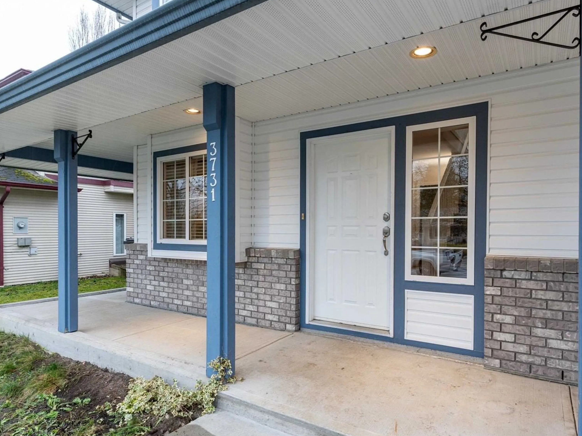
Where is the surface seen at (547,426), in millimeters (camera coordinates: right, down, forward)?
(1535, 1244, 2085)

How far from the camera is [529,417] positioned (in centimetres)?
218

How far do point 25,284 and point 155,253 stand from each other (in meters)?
6.13

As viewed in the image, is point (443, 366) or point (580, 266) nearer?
point (580, 266)

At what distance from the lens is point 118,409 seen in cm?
278

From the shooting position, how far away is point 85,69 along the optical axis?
280 cm

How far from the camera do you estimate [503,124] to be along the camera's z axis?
304 cm

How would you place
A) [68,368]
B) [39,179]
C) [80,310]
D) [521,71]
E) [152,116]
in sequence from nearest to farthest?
[521,71], [68,368], [152,116], [80,310], [39,179]

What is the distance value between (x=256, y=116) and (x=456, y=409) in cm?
347

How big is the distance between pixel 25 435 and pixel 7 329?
9.66 feet

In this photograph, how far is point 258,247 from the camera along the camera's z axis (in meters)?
4.48

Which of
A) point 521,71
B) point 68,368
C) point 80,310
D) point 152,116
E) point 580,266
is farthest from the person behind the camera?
point 80,310

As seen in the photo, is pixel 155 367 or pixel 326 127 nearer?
pixel 155 367

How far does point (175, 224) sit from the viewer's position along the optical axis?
527 centimetres

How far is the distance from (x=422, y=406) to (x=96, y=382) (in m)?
2.84

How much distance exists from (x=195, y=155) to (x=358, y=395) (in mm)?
3708

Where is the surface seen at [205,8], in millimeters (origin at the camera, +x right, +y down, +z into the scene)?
(-457, -1116, 2046)

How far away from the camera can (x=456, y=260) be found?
3251 mm

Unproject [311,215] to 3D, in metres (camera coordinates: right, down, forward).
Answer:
(0.23, -0.02, 4.13)

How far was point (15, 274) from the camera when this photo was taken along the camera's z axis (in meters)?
9.11

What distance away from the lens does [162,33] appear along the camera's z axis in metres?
2.26

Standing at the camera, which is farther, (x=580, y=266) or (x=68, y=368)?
(x=68, y=368)

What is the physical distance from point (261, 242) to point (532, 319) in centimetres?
288
